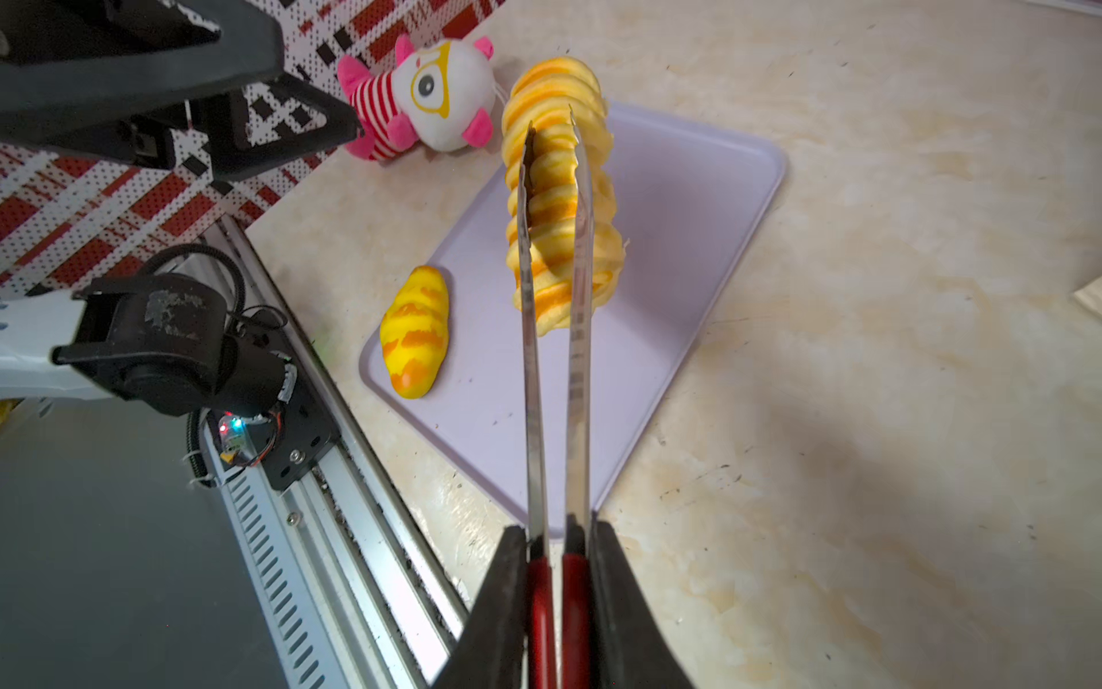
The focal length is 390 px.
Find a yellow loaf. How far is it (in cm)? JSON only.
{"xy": [415, 321], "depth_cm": 34.2}
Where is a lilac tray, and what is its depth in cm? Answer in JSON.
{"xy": [698, 178], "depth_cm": 37.1}
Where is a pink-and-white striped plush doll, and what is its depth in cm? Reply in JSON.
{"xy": [430, 101], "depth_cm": 41.4}
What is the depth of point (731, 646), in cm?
23.7
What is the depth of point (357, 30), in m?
0.536
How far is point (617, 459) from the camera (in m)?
0.291
